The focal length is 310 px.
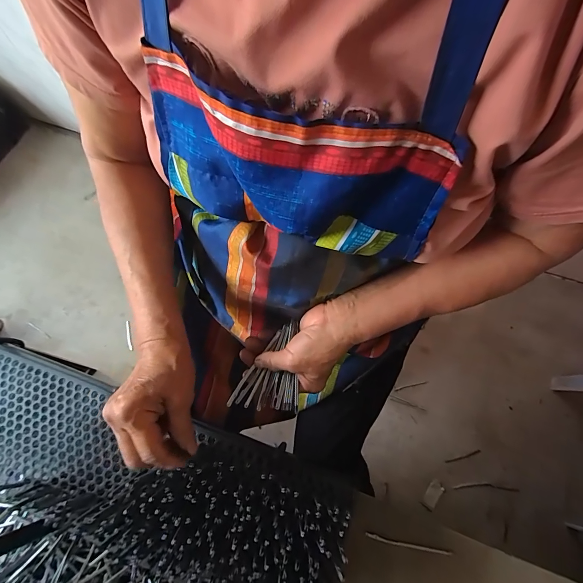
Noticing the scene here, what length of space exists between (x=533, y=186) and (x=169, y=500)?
1.308ft

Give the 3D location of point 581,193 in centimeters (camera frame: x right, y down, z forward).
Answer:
(19.0, -6.3, 21.0)

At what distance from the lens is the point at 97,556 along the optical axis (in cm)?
36.1

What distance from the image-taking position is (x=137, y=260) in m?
0.323

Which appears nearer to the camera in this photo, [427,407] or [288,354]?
[288,354]

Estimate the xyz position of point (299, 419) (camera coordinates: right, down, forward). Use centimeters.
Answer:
(1.4, 22.7, 54.3)

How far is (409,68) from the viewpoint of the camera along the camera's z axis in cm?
15.9

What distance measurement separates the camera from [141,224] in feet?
1.083

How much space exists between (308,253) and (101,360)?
38.31 inches

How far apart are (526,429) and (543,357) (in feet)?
0.705

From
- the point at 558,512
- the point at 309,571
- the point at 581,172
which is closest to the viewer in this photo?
the point at 581,172

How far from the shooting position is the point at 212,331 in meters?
0.474

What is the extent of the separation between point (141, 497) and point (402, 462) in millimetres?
754

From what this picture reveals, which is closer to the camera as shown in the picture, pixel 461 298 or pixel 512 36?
pixel 512 36

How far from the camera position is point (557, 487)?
2.732 feet

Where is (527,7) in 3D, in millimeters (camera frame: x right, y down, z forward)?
(93, -112, 129)

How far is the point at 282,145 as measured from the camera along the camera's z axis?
177 millimetres

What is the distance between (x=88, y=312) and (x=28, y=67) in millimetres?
905

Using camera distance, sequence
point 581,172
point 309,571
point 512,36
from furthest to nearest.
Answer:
point 309,571 > point 581,172 > point 512,36

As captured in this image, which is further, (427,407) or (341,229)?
(427,407)

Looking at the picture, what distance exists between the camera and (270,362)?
33.7cm

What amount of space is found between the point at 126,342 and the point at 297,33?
3.496 ft

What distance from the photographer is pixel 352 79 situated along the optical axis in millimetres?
161
